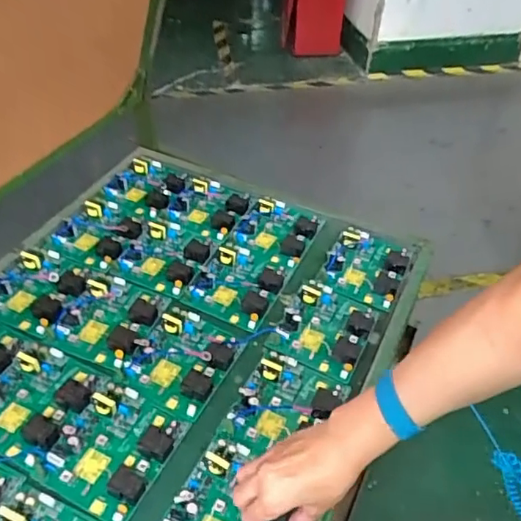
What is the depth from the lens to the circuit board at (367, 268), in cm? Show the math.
Edge pixels: (327, 252), (401, 283)
Physical size across the view ≈ 11.7 cm
Size in the image = √((401 − 327)² + (283 − 252)²) = 80 px
Focal length ≈ 540 px
Distance = focal length × physical size / size in the image = 540 × 11.7 / 80 = 79.0 cm
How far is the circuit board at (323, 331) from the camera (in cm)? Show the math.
Edge pixels: (283, 302), (367, 342)
Physical size across the view ≈ 12.3 cm
Size in the image = √((367 − 283)² + (342 − 302)²) = 93 px
Distance = focal length × physical size / size in the image = 540 × 12.3 / 93 = 71.4 cm
